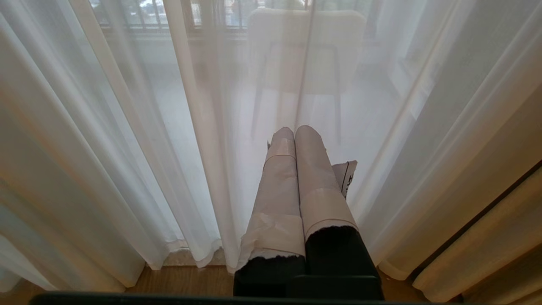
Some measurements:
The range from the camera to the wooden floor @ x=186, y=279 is 40in.
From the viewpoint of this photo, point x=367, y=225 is 36in away.
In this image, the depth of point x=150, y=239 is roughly 36in.
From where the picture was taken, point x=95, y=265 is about 31in away.
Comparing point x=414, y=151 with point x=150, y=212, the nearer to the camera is point x=414, y=151.
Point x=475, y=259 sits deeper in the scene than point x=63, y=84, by 8in.
